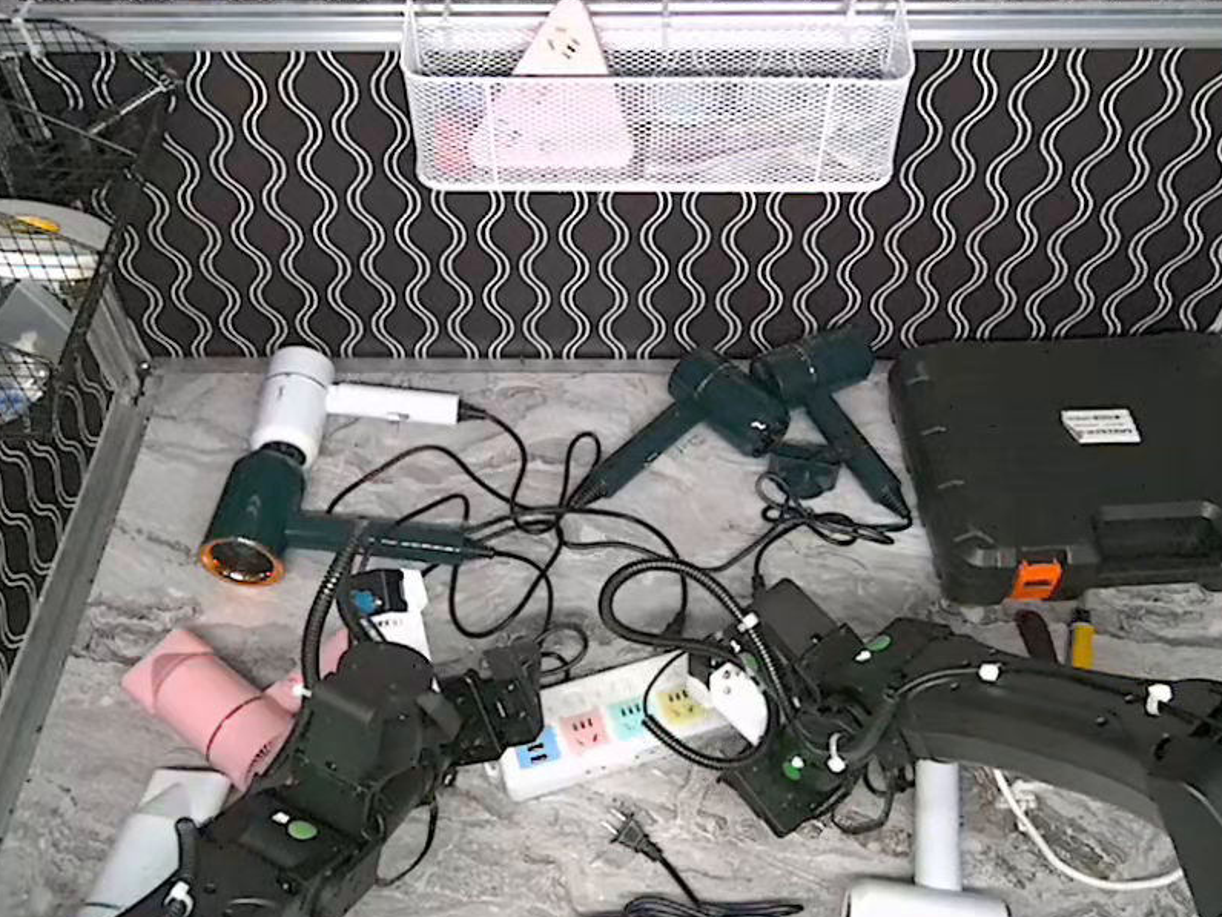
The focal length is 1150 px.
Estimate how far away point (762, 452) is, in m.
1.132
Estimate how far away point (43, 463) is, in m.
1.104
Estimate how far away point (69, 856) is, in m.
0.898
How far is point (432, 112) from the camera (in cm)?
89.3
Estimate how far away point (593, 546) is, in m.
1.083
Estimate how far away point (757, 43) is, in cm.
93.9
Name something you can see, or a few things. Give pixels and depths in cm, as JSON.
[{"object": "black plastic tool case", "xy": [1046, 466], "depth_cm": 106.9}, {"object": "pink triangle card", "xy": [561, 108], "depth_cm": 88.5}, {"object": "white bottle in mesh basket", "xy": [6, 374], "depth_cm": 83.8}, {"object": "small white hair dryer", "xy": [298, 397], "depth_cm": 113.6}]
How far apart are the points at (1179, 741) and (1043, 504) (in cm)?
53.6
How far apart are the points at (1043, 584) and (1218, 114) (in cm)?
45.6
